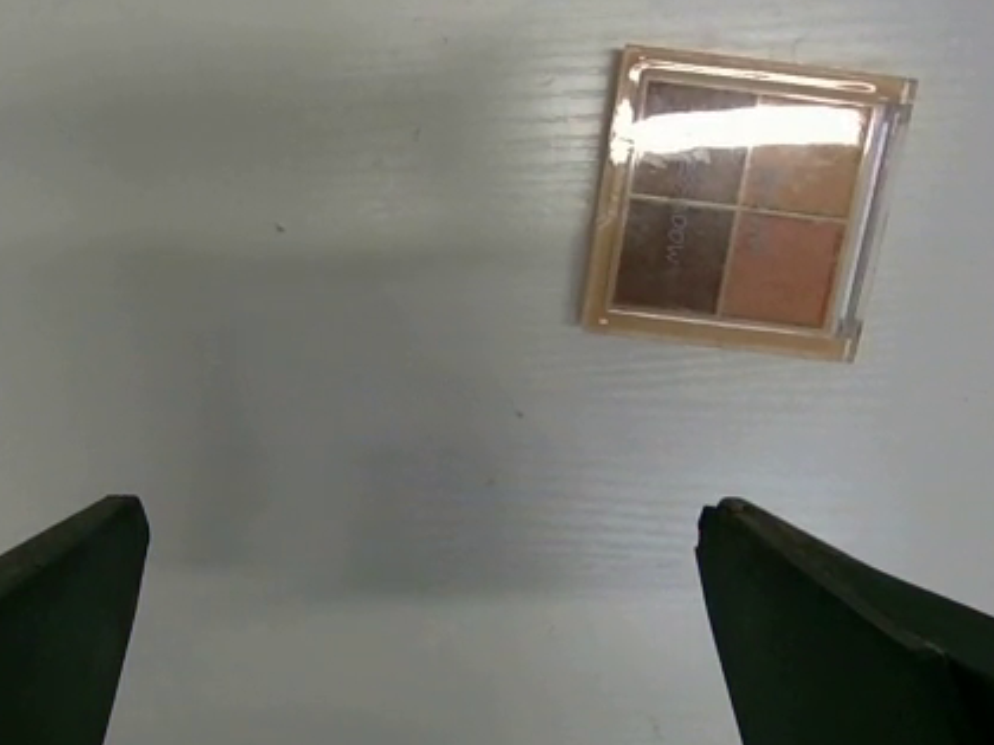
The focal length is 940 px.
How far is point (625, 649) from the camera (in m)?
0.260
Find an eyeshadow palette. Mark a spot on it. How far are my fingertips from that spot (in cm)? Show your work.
Where the fingertips would meet: at (418, 515), depth ≈ 14.9 cm
Eyeshadow palette: at (737, 228), depth ≈ 22.3 cm
Ahead = object depth - fingertip depth = 22.3 - 14.9 = 7.4 cm
Right of the fingertips ≈ 7.5 cm
Down from the fingertips ≈ -5.8 cm
Distance = √(ahead² + right² + down²) = √(7.4² + 7.5² + (-5.8)²) = 12.0 cm
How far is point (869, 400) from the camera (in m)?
0.239
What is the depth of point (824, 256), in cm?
22.4
